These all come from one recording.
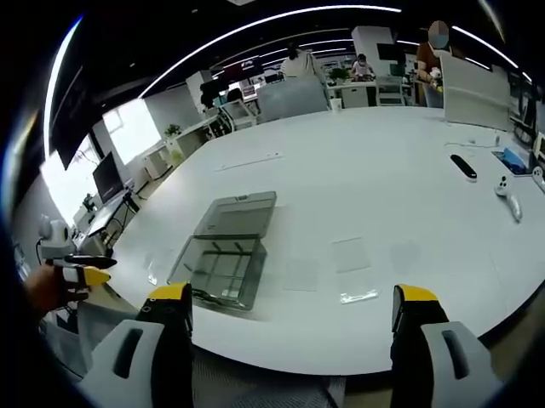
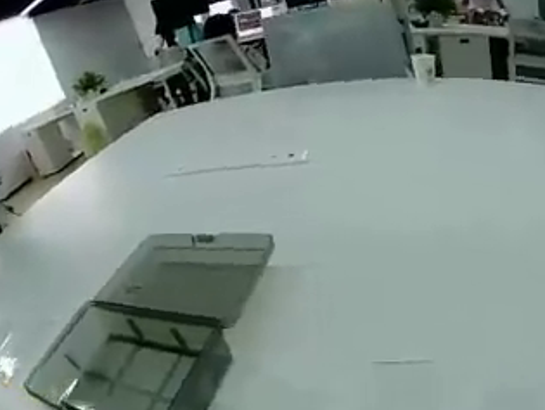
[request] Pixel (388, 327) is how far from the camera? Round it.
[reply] 28 centimetres
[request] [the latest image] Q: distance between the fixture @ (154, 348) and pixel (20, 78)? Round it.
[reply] 534 centimetres
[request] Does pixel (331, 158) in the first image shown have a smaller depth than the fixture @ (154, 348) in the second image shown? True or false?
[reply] False
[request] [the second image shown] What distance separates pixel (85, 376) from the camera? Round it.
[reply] 30 centimetres
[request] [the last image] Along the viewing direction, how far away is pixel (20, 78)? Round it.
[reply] 398 centimetres
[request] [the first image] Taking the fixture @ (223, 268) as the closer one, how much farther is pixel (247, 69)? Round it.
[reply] 199 centimetres
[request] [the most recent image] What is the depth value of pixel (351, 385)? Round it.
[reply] 24 centimetres
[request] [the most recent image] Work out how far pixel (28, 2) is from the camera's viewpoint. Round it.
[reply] 391 centimetres
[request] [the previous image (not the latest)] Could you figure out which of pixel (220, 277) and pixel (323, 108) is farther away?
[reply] Pixel (323, 108)
